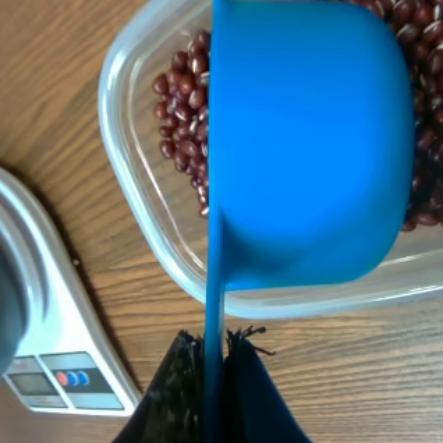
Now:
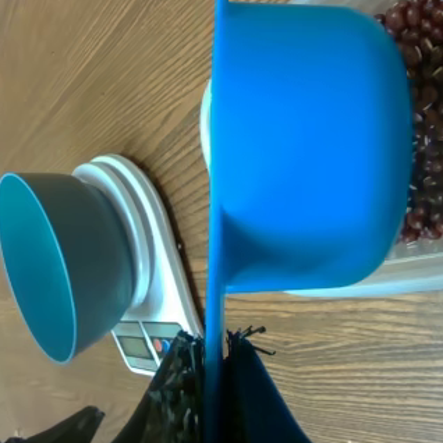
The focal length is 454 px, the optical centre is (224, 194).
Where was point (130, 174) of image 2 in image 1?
[0, 183]
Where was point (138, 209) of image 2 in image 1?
[17, 224]
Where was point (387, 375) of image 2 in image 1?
[338, 373]
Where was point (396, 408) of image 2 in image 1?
[349, 405]
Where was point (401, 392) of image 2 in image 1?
[354, 388]
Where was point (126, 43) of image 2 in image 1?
out of view
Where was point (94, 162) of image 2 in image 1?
out of view
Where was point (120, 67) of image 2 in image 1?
out of view
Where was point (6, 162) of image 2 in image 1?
out of view
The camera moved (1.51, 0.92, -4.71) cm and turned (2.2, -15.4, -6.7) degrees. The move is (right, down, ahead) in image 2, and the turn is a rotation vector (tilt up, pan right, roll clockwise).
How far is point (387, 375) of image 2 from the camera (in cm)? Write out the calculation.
In image 1: (338, 373)
Lens distortion: small
Without the rotation = (338, 373) rotated by (-2.2, 15.4, 6.7) degrees = (457, 436)
Parallax in x = 457 - 387 = 70 px
Pixels from centre = 457 - 224 = 233 px
Depth = (focal length * move right - pixels from centre * move ahead) / parallax = (454 * 1.51 - 233 * (-4.71)) / 70 = (685.54 - (-1097.43)) / 70 = 1782.97 / 70 = 25.5 cm
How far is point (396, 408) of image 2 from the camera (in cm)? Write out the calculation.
In image 1: (349, 405)
Lens distortion: small
Without the rotation = (349, 405) rotated by (-2.2, 15.4, 6.7) degrees = (467, 475)
Parallax in x = 467 - 396 = 71 px
Pixels from centre = 467 - 224 = 243 px
Depth = (focal length * move right - pixels from centre * move ahead) / parallax = (454 * 1.51 - 243 * (-4.71)) / 71 = (685.54 - (-1144.53)) / 71 = 1830.07 / 71 = 25.8 cm
